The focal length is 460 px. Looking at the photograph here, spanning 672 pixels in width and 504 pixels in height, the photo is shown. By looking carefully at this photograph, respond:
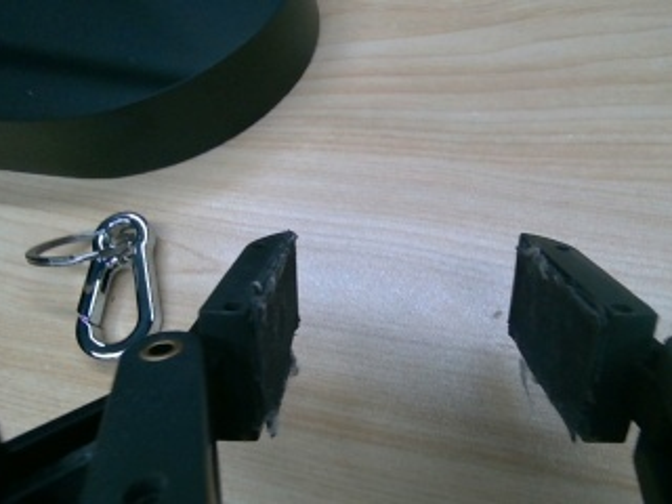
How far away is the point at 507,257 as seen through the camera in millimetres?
131

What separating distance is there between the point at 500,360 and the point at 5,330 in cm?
14.9

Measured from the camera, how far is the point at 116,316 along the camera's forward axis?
144 mm

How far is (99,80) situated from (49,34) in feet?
0.175

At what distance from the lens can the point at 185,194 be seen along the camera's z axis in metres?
0.164

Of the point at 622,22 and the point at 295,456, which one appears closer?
the point at 295,456

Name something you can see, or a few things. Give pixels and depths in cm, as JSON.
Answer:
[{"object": "tray", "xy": [133, 135], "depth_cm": 15.8}]

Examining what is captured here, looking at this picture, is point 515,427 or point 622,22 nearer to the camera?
point 515,427

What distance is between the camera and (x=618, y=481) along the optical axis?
9.8 cm

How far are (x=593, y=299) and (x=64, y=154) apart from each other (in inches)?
6.72

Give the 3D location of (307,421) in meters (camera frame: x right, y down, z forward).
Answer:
(-0.007, 0.043, 0.118)

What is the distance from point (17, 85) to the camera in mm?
210

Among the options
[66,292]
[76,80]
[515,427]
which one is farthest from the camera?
[76,80]

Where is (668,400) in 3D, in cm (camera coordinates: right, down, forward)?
(4.6, 2.0, 5.9)

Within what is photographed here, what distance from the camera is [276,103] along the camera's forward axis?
179 millimetres

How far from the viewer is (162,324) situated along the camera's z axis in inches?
5.51

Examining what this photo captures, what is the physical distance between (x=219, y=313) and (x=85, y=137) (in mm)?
118

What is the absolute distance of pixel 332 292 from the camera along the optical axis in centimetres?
13.5
